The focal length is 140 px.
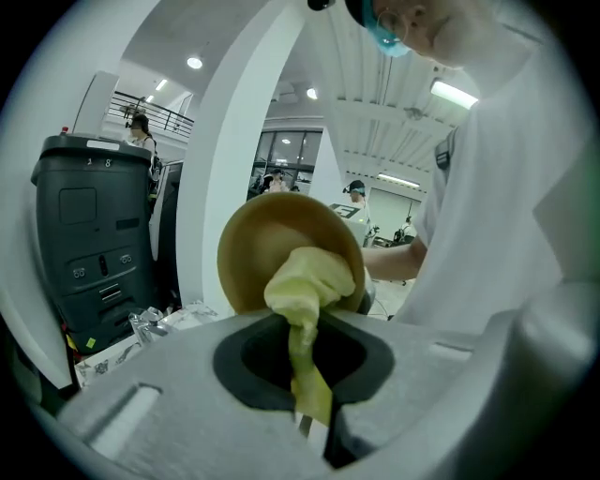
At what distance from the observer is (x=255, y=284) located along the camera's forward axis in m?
0.125

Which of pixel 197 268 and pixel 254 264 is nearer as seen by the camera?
pixel 254 264

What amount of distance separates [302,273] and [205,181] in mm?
514

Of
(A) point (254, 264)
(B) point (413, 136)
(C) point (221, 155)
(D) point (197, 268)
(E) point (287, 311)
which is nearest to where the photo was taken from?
(E) point (287, 311)

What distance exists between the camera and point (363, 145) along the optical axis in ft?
8.564

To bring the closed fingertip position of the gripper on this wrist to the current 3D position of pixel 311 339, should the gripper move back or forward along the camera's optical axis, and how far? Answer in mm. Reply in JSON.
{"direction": "back", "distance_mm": 27}

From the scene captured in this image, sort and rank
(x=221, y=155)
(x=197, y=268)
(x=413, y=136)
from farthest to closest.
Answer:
1. (x=413, y=136)
2. (x=197, y=268)
3. (x=221, y=155)

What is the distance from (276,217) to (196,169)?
55.3 cm

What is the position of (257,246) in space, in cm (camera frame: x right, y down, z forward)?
(-3.7, 0.7, 12.0)

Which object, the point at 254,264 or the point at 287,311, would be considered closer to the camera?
the point at 287,311

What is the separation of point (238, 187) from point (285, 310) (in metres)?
0.585

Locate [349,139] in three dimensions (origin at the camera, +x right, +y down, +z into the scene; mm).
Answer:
(1041, -2068, 2530)

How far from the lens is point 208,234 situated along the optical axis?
0.479 meters

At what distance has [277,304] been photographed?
88 mm

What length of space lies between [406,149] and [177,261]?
3.693m

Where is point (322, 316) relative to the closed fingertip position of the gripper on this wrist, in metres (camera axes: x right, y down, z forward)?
(0.007, -0.001, -0.024)

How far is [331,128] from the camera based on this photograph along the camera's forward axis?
6.673 ft

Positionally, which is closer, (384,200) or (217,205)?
(217,205)

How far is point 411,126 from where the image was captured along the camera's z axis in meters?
1.373

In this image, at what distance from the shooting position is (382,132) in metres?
1.940

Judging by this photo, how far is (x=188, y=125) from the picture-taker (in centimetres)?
308.8

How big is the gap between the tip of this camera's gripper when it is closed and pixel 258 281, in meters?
0.050

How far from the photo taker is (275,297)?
9.1 centimetres

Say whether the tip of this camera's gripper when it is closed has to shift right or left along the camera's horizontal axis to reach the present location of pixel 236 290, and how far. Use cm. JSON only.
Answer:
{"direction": "left", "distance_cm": 6.6}

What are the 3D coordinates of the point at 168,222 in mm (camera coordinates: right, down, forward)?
(-867, -98, 734)

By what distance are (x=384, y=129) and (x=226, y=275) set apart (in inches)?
116.45

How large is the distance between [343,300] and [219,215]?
0.544 m
